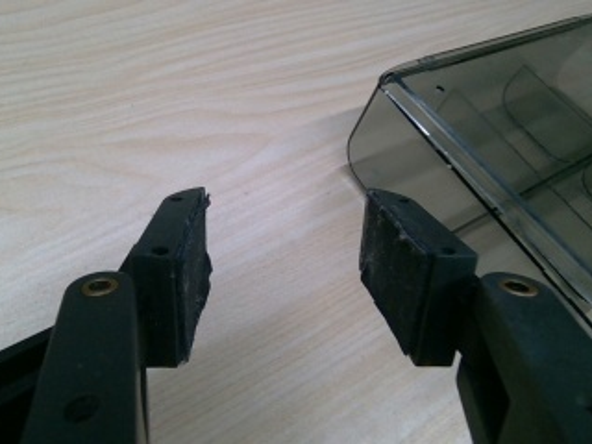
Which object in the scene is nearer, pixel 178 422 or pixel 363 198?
pixel 178 422

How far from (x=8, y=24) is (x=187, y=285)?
19.0 cm

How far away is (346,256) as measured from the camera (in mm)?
170

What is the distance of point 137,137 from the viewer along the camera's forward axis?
171mm

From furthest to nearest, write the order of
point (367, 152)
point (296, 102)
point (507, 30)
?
1. point (507, 30)
2. point (296, 102)
3. point (367, 152)

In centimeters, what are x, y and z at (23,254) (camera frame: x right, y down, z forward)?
(-9.6, 1.1, 13.3)

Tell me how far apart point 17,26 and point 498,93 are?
261 mm

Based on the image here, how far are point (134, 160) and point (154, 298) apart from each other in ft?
0.349

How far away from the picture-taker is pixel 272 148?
0.620 feet

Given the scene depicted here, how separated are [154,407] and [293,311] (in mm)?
58

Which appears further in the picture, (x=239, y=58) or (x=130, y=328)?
(x=239, y=58)

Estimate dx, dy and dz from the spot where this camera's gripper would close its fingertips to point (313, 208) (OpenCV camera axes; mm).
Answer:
(7, -8, 66)

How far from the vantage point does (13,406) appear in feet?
0.187

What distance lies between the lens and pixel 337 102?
218 mm

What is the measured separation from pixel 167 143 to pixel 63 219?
0.179ft

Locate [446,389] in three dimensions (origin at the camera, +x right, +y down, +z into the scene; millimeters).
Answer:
(56, 62, 154)

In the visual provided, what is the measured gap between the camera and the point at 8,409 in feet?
0.186

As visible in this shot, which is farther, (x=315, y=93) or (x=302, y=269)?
(x=315, y=93)

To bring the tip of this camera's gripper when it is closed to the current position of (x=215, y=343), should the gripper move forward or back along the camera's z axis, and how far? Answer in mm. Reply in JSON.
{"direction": "forward", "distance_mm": 26}

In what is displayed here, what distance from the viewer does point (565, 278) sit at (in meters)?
0.130

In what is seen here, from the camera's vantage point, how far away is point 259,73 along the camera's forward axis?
0.213m

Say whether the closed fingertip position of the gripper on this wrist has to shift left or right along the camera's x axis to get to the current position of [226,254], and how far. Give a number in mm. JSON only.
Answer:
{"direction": "left", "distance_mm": 27}

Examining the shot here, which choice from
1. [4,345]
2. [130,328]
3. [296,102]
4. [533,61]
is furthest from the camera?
[533,61]

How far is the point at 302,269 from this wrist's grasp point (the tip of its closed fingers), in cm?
5.2

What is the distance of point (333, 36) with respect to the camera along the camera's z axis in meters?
0.248

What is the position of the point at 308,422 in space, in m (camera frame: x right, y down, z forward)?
(0.004, 0.067, 0.134)

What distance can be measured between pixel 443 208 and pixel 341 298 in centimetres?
5.1
